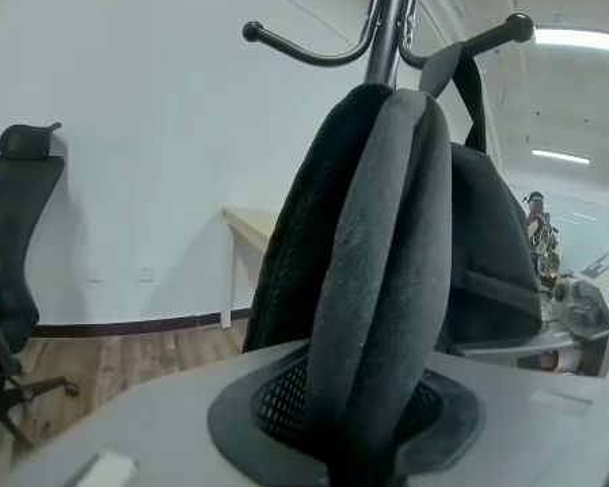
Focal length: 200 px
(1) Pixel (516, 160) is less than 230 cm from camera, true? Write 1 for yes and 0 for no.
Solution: 0
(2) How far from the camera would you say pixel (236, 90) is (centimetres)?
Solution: 91.1 cm.
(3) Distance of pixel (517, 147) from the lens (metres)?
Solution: 3.003 m.
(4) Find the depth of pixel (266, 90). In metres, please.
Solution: 0.990 m.
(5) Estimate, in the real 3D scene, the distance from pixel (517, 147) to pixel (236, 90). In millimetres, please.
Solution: 5927 mm.
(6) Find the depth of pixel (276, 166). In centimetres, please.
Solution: 117.4 cm.
